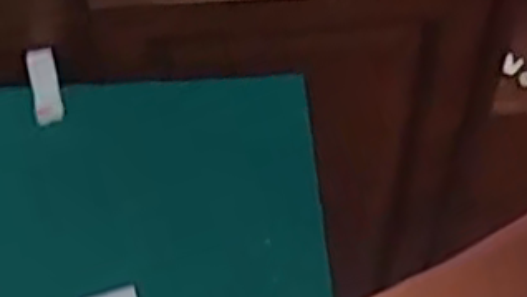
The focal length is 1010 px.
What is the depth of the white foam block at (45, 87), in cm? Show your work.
Edges: (38, 48), (52, 125)
Physical size ≈ 7.5 cm
Size in the image = sqrt((52 - 38)^2 + (125 - 48)^2) = 78 px
Depth = focal length * physical size / size in the image = 1010 * 7.5 / 78 = 97.1 cm
